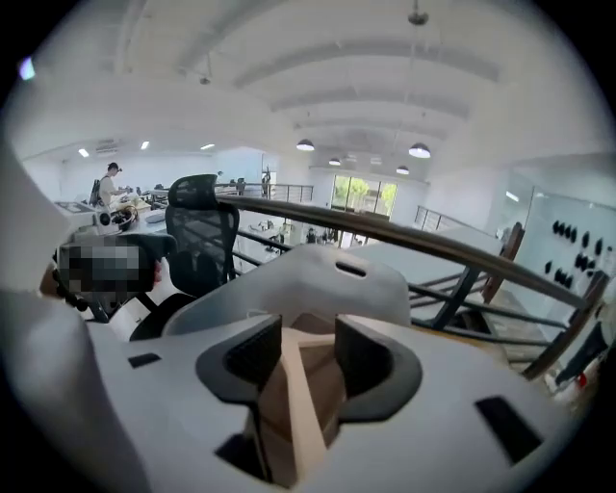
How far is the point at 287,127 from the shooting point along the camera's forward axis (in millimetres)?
4684

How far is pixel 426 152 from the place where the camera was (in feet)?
7.804

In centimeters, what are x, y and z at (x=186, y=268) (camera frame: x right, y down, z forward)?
(-70.7, 14.6, 68.9)

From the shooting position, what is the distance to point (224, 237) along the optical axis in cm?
66.0

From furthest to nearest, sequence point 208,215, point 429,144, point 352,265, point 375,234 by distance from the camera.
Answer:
point 429,144 → point 208,215 → point 375,234 → point 352,265

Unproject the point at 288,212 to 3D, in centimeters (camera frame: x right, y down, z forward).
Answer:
(-9.1, -14.2, 65.5)

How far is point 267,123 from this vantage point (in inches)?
162.76

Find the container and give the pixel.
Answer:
[332,279]

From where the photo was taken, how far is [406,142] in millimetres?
4012

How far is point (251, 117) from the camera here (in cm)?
367.0

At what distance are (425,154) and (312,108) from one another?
347.8cm

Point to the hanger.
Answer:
(294, 404)

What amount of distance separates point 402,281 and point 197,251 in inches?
35.28

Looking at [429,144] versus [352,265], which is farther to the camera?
[429,144]

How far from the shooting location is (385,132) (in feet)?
12.594

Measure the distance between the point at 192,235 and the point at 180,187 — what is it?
0.268m

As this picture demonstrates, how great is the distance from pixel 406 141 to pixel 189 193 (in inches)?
248.78

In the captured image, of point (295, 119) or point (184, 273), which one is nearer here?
point (184, 273)

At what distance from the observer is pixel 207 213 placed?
640 mm
